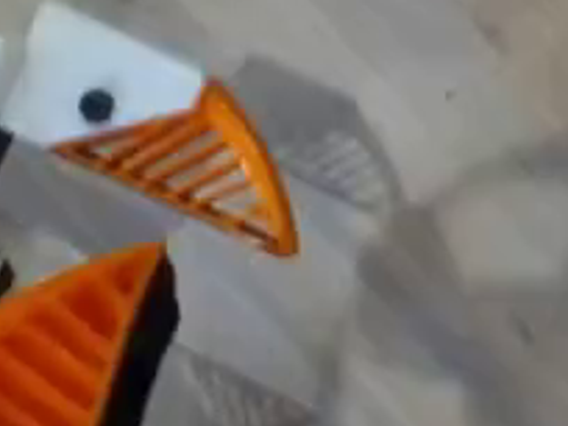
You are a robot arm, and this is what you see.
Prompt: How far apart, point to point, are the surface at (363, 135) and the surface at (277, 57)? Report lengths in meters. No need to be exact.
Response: 0.05 m

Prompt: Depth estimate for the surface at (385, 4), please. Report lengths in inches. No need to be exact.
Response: 18 in

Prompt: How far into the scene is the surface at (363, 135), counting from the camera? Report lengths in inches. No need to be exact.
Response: 18 in

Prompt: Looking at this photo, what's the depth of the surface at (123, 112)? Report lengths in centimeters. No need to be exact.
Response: 30 cm

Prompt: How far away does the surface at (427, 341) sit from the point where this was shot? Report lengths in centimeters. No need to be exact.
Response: 46 cm

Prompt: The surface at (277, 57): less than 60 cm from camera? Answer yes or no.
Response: yes

